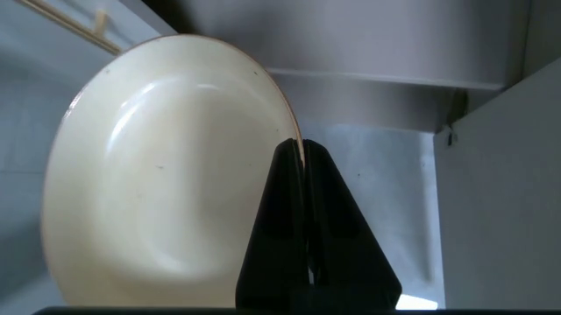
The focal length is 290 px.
Prompt: How distant is the spot at pixel (x=458, y=172) from the spot at pixel (x=507, y=52), in inches?
Response: 8.8

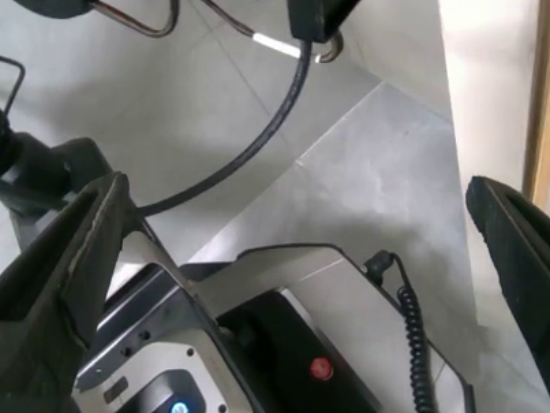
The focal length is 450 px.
Prompt: How distant is the spot at pixel (x=164, y=338) from the spot at pixel (x=264, y=170), in inches?
Response: 22.5

